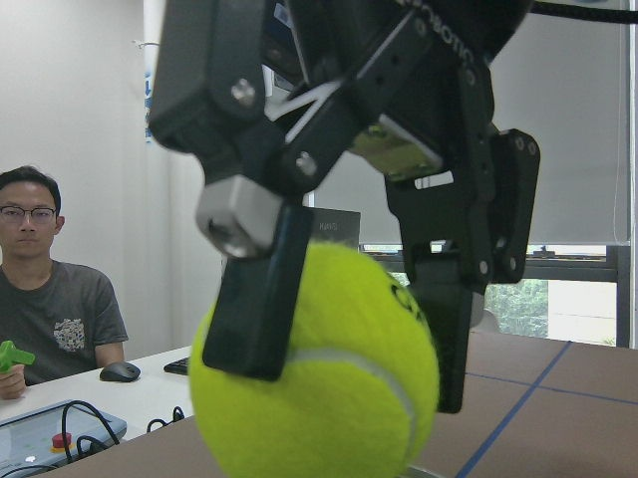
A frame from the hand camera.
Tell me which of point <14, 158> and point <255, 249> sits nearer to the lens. point <255, 249>
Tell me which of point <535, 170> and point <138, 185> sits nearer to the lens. point <535, 170>
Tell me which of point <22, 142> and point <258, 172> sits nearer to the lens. point <258, 172>
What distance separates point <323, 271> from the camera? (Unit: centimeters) 13.6
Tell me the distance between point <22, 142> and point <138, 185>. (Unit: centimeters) 59.4
